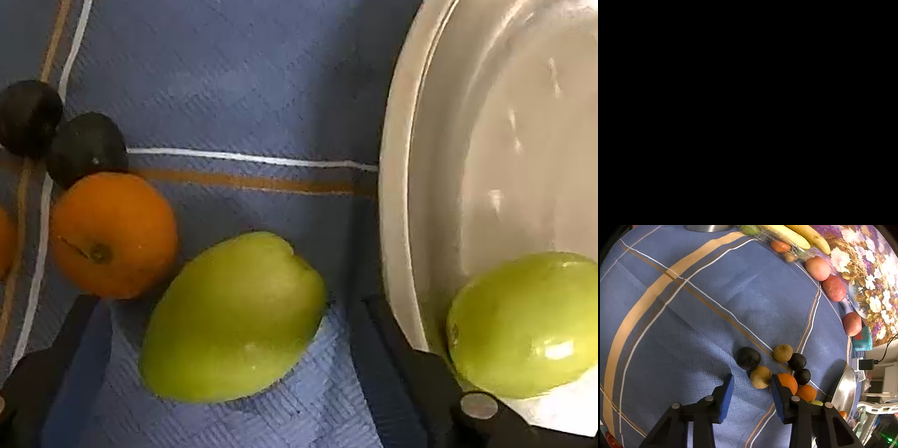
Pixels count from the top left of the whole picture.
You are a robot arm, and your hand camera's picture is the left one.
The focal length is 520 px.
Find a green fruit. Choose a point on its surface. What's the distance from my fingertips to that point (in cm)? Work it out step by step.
Where the fingertips would meet: pixel (230, 316), depth ≈ 12.9 cm
Green fruit: pixel (234, 321), depth ≈ 11.9 cm
Ahead = object depth - fingertip depth = 11.9 - 12.9 = -1.0 cm
Right of the fingertips ≈ 0.1 cm
Down from the fingertips ≈ -0.2 cm
Distance = √(ahead² + right² + down²) = √((-1.0)² + 0.1² + (-0.2)²) = 1.0 cm
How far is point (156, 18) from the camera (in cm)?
18.0
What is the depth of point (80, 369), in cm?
9.1
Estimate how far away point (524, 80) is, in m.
0.152
